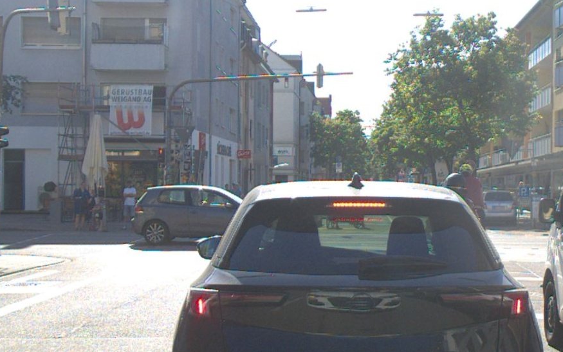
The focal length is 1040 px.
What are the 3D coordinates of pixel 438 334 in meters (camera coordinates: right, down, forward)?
(0.69, 0.66, 4.50)

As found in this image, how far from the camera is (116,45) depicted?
46.4 metres

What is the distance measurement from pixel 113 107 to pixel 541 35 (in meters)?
33.3

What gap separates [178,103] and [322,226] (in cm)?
4284

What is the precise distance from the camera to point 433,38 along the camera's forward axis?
55529 mm

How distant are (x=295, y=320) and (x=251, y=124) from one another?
68.8 m

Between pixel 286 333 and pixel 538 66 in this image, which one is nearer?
pixel 286 333

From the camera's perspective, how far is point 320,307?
177 inches

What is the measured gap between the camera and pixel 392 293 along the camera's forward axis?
176 inches

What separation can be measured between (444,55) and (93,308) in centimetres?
4356

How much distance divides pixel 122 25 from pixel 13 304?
34892mm

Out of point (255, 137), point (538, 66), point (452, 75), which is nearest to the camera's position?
point (452, 75)

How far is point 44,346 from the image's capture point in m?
10.3

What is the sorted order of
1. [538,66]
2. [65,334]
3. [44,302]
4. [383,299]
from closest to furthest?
1. [383,299]
2. [65,334]
3. [44,302]
4. [538,66]

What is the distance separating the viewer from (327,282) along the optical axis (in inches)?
176

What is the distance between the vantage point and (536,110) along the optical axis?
65.1 meters

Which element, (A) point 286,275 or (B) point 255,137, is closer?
(A) point 286,275

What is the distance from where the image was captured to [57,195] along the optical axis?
4715 centimetres

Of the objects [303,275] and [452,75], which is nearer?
[303,275]

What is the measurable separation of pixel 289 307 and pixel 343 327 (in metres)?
0.29

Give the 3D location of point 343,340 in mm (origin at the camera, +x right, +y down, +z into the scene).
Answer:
(273, 680, 4505)

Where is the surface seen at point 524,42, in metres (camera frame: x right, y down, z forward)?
(16.55, -8.68, 69.88)

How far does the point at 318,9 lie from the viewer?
154 feet
